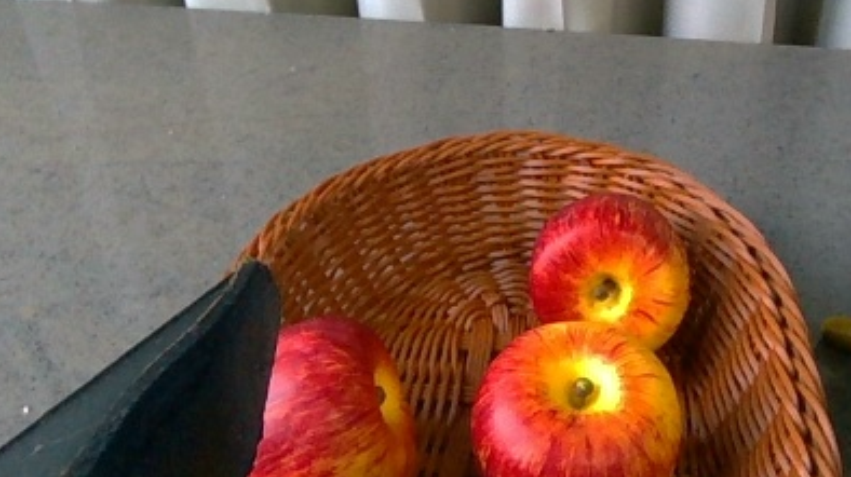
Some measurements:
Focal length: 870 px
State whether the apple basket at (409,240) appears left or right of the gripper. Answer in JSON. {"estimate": "left"}
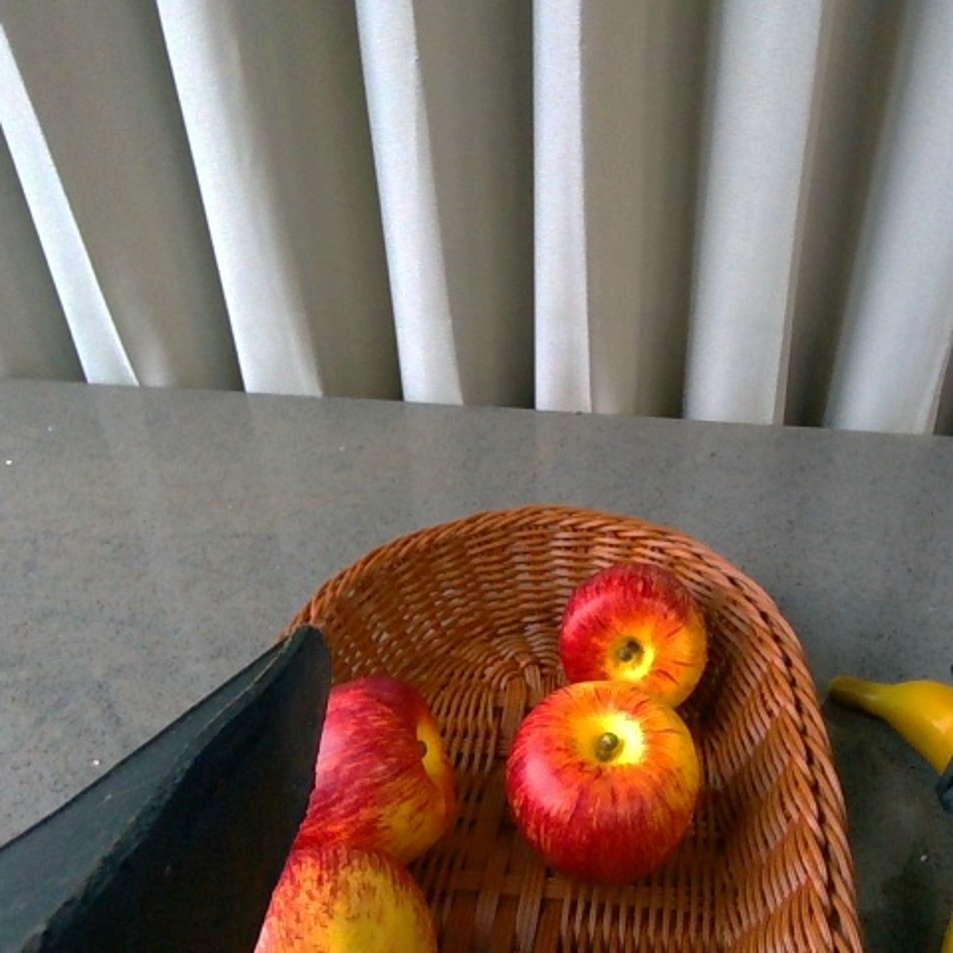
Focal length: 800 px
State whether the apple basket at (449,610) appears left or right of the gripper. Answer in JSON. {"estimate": "left"}
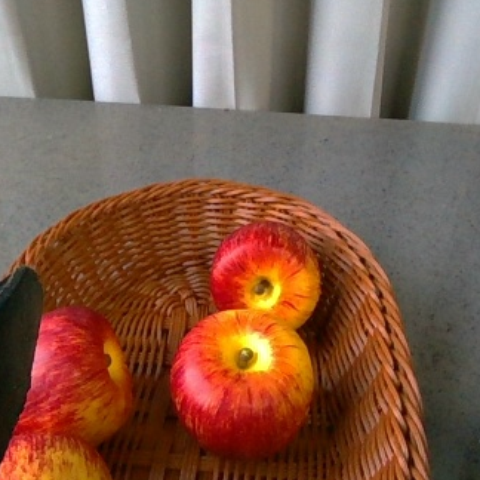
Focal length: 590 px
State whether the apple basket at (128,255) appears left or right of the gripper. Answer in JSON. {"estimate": "left"}
